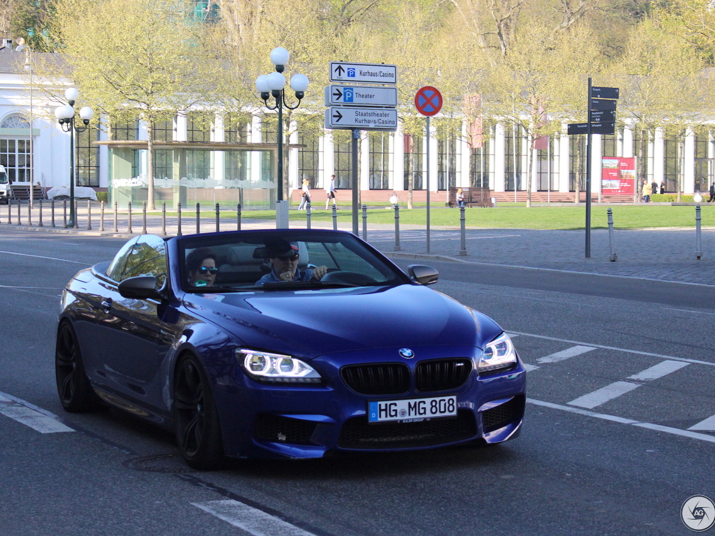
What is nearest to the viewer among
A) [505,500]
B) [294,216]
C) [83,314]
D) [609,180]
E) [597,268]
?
[505,500]

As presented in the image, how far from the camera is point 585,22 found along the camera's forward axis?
79.6 meters

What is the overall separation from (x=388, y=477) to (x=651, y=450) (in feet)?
5.31

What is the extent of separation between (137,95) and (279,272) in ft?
144

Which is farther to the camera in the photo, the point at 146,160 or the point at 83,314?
the point at 146,160

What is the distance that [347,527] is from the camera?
451cm

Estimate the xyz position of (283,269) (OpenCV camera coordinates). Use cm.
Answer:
(-45, 1, 643)

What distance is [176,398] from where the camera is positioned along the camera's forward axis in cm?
568

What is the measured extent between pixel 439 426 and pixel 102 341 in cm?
248

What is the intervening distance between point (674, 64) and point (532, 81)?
12872 millimetres

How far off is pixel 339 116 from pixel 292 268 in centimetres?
1280

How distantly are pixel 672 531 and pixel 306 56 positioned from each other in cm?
5364

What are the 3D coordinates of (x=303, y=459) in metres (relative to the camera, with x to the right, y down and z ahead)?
(-0.27, 0.95, 5.27)

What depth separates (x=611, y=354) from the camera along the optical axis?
9486 millimetres

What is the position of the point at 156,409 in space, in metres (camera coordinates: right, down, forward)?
(-1.13, 0.80, 5.98)

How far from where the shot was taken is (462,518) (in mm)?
4643

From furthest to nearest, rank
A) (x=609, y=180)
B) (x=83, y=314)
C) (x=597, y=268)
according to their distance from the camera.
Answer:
1. (x=609, y=180)
2. (x=597, y=268)
3. (x=83, y=314)

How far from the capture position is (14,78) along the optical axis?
69868 mm

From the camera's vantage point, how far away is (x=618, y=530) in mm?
4466

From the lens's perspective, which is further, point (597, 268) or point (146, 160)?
point (146, 160)

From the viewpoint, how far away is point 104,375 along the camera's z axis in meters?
6.67

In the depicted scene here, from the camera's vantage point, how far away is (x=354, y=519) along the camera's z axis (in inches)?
182

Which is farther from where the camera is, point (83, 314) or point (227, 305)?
point (83, 314)
